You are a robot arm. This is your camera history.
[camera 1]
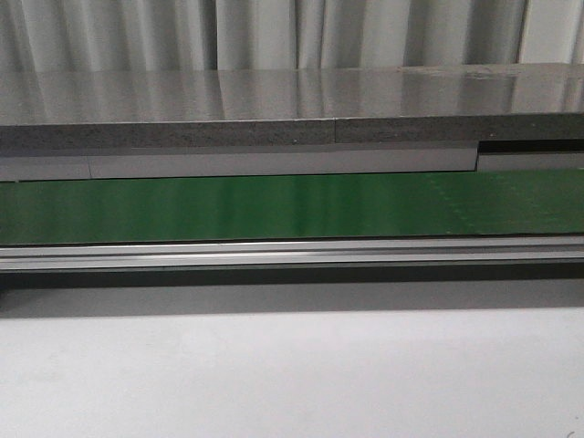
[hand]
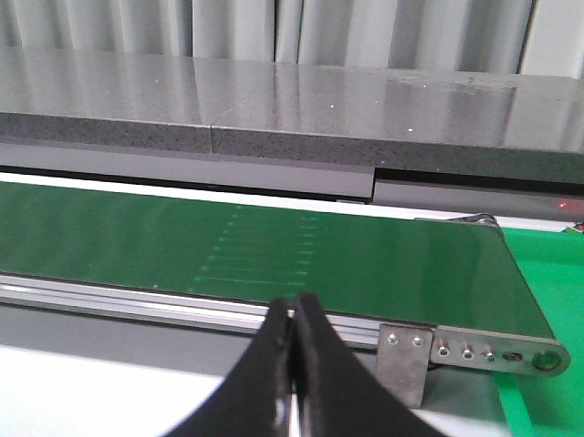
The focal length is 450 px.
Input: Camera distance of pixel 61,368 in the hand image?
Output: ~341 mm.
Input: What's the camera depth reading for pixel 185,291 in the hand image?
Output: ~316 mm.
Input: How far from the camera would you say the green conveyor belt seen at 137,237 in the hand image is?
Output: ~380 mm.
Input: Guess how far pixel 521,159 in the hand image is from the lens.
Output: ~544 mm.
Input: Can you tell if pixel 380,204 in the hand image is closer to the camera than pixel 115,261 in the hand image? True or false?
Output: False.
